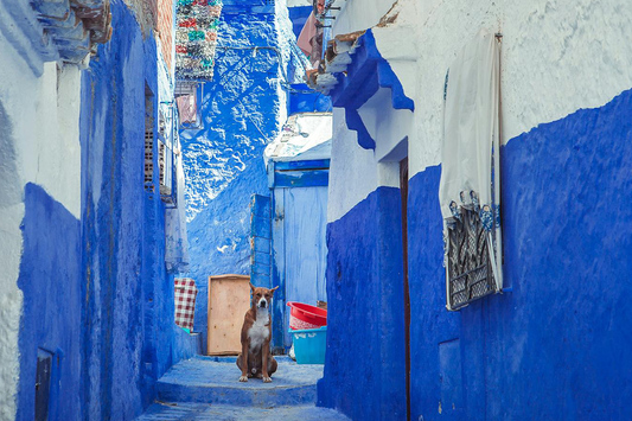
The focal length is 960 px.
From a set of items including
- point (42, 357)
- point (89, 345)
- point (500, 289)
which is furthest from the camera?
point (89, 345)

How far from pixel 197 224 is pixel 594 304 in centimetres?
1472

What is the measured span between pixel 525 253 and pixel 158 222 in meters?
7.39

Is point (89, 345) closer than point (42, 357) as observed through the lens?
No

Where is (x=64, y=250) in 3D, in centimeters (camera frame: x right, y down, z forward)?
(-151, 24, 572)

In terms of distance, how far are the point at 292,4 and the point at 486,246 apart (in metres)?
18.1

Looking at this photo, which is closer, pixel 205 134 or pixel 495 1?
pixel 495 1

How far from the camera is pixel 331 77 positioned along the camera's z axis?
715 cm

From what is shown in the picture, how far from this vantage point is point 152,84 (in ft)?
32.5

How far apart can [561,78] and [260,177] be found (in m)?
14.6

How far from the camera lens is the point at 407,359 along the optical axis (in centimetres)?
729

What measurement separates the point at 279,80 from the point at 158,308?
849cm

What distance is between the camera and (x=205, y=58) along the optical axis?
1565cm

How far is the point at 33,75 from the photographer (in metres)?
4.96

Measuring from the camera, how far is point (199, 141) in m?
18.1

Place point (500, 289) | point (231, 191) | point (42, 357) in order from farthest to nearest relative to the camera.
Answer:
point (231, 191), point (42, 357), point (500, 289)

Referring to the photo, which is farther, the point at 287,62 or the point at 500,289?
the point at 287,62

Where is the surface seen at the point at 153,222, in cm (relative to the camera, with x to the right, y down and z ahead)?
(-177, 13, 1045)

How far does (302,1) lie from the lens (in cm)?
2192

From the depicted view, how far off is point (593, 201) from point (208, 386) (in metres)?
7.15

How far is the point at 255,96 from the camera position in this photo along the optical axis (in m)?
18.1

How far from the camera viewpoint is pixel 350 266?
8693 mm

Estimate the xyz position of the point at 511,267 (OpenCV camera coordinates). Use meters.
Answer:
(0.85, 0.25, 4.28)
